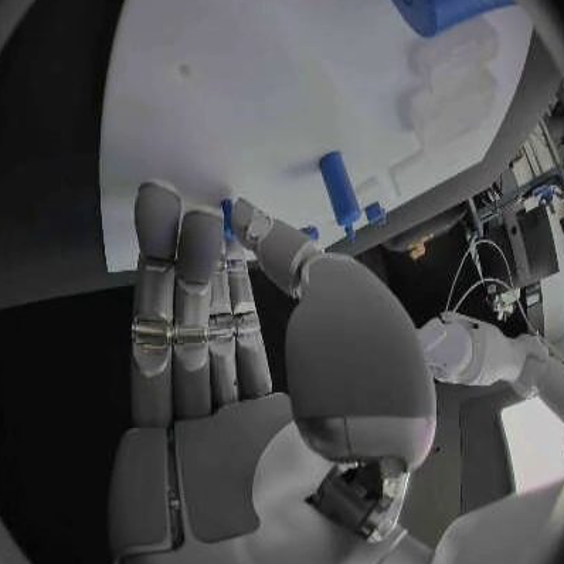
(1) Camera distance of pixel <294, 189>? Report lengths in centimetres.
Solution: 16.0 cm
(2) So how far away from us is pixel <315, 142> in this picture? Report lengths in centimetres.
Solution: 11.5 cm
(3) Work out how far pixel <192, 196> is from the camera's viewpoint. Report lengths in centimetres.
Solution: 11.6 cm
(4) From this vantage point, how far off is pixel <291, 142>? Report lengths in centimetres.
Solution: 10.9 cm
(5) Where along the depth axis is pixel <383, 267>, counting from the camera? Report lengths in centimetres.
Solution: 254.8 cm
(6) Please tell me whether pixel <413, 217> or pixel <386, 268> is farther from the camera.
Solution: Pixel <386, 268>
